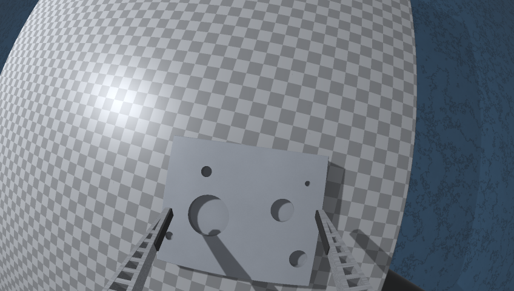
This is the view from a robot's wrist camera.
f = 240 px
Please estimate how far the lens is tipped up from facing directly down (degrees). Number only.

10

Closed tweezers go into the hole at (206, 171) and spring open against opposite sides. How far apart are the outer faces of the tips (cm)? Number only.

1

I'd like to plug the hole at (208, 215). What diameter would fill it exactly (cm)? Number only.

4

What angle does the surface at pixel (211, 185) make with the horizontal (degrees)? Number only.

0

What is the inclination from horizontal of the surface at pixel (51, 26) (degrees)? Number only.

0

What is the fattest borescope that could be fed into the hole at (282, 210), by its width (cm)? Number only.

2

